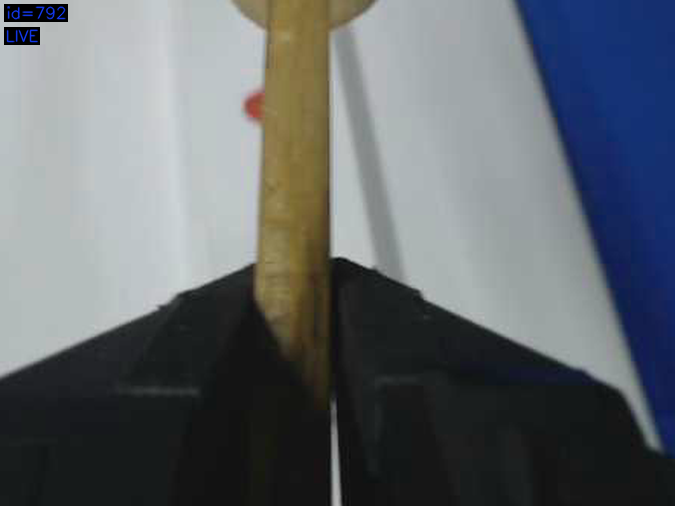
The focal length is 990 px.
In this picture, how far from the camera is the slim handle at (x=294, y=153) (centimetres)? 13.1 cm
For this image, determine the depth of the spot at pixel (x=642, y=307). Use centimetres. 35.3 cm
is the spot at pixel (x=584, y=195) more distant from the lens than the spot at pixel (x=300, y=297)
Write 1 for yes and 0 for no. 1
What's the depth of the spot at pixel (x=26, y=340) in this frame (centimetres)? 32.3 cm
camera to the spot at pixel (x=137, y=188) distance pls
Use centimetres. 35.5 cm
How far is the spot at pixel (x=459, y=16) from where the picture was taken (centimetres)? 40.9 cm
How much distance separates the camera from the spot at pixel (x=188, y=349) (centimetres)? 9.2 cm
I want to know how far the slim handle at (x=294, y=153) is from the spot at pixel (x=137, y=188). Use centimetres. 23.4 cm
